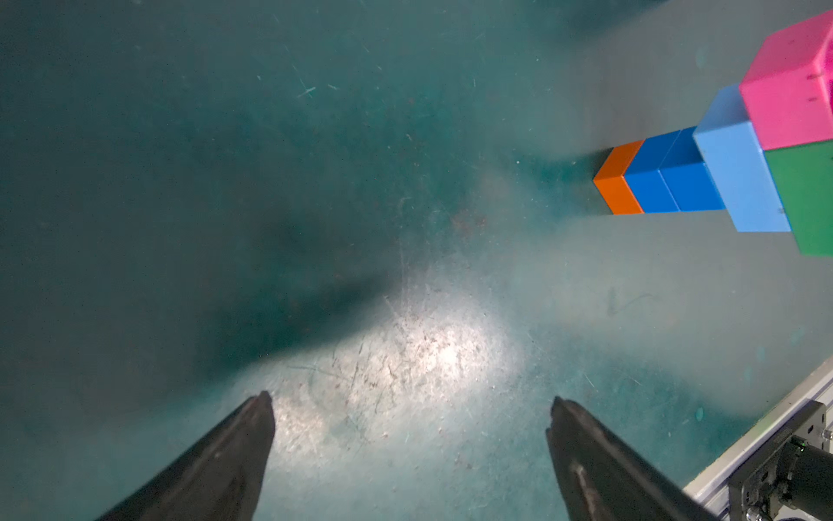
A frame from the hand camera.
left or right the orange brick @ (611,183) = right
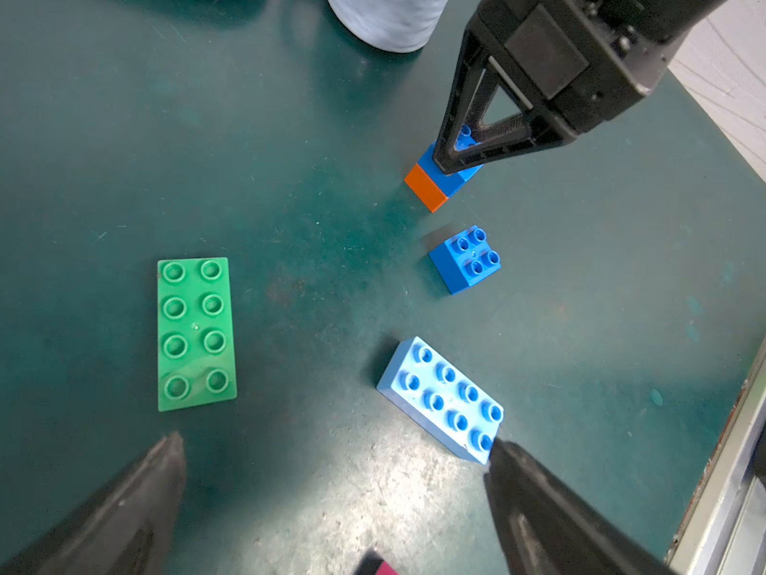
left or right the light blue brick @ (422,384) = right
